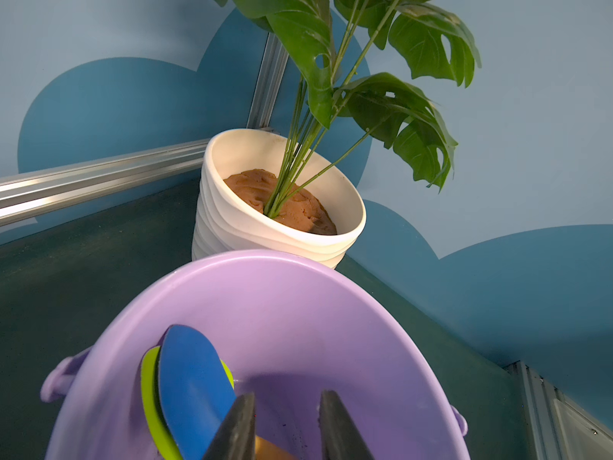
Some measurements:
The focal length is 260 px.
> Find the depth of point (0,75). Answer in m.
Its depth is about 0.220 meters.
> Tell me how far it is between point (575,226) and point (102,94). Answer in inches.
Looks like 26.8 inches.
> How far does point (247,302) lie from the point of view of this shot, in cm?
Looks like 20.4 centimeters.
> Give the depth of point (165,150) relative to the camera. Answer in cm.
Estimated at 38.7 centimeters.
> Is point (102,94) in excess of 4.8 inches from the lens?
yes
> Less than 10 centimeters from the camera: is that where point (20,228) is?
no
